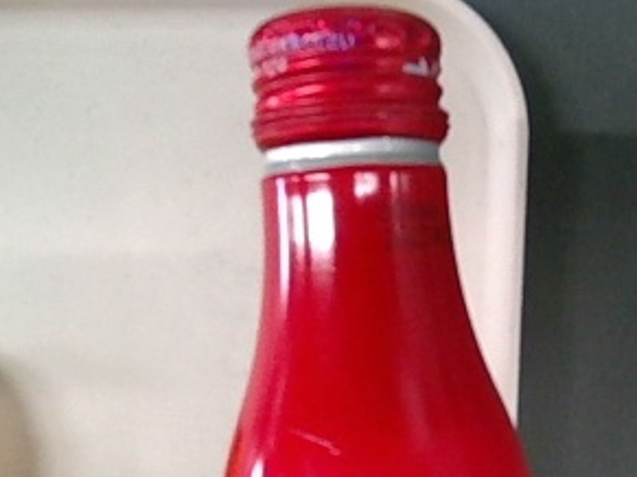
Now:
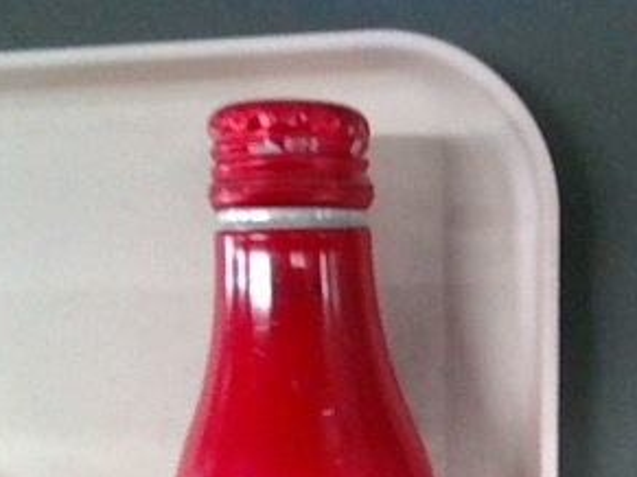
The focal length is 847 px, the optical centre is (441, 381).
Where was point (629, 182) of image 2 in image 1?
[595, 121]
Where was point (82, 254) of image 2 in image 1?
[102, 162]
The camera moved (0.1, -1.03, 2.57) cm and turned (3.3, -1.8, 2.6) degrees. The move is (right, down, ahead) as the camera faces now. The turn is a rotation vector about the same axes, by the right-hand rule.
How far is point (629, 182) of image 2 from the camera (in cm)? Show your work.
Match in image 1: (595, 121)
Lens distortion: small
Corrected for the turn = (595, 121) rotated by (-3.3, 1.8, -2.6) degrees = (609, 165)
Disparity in x = 609 - 629 = -20 px
Pixels from centre = 609 - 441 = 168 px
Depth = (focal length * move right - pixels from centre * move ahead) / disparity = (847 * 0.1 - 168 * 2.57) / (-20) = (84.7 - 431.76) / (-20) = -347.06 / (-20) = 17.4 cm
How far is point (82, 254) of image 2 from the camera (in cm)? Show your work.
Match in image 1: (102, 162)
Lens distortion: small
Corrected for the turn = (102, 162) rotated by (-3.3, 1.8, -2.6) degrees = (128, 230)
Disparity in x = 128 - 82 = 46 px
Pixels from centre = 128 - 441 = -313 px
Depth = (focal length * move right - pixels from centre * move ahead) / disparity = (847 * 0.1 - (-313) * 2.57) / 46 = (84.7 - (-804.41)) / 46 = 889.11 / 46 = 19.3 cm
